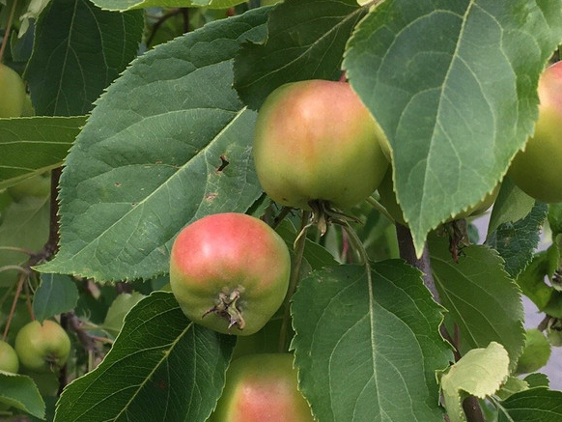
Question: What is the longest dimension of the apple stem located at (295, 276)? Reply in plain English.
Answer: Looks like 0.046 meters.

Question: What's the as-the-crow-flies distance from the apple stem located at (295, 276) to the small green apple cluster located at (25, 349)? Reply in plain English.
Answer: About 0.455 meters.

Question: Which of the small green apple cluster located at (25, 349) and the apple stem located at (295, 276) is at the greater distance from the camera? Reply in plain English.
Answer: The small green apple cluster lies farther out.

